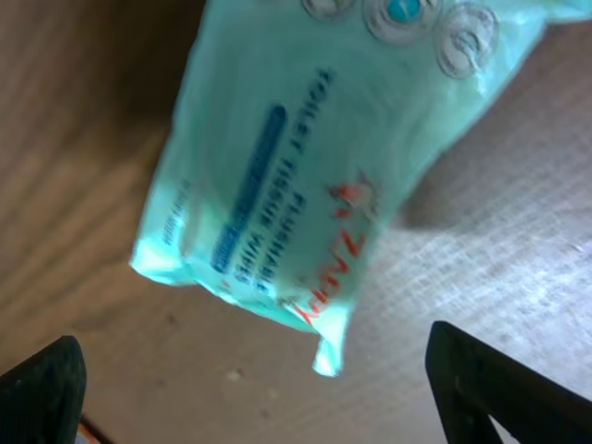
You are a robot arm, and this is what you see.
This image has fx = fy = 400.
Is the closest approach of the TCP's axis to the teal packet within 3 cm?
No.
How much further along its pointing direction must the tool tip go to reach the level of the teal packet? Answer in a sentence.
Moving straight along its axis, the tool tip reaches the level of the teal packet after 1.8 cm.
